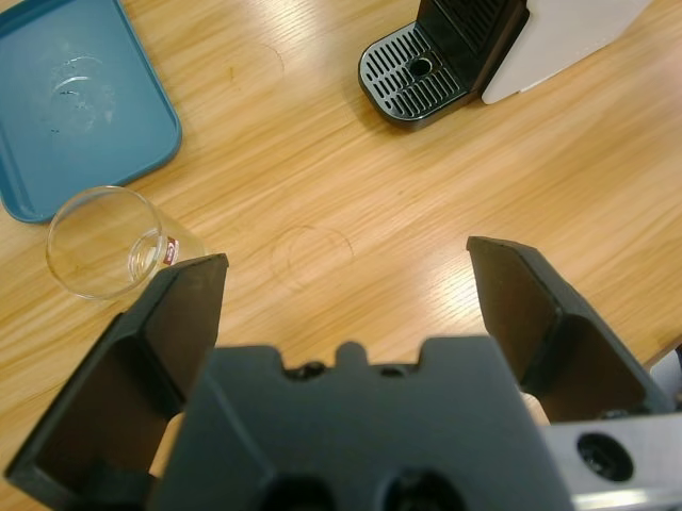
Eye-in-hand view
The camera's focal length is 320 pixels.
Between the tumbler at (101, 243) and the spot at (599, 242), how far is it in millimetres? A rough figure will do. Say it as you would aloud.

Four hundred fifty millimetres.

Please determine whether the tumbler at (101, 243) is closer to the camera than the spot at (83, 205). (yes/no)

No.

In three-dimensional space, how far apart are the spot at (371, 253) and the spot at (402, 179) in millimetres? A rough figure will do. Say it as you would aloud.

Seventy-seven millimetres.

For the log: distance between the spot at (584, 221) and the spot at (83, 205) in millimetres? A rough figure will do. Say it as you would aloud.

Four hundred three millimetres.

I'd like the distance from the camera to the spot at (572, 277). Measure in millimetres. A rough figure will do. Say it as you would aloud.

Two hundred eighty-five millimetres.

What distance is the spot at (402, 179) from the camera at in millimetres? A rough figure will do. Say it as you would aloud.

Two hundred ninety-five millimetres.

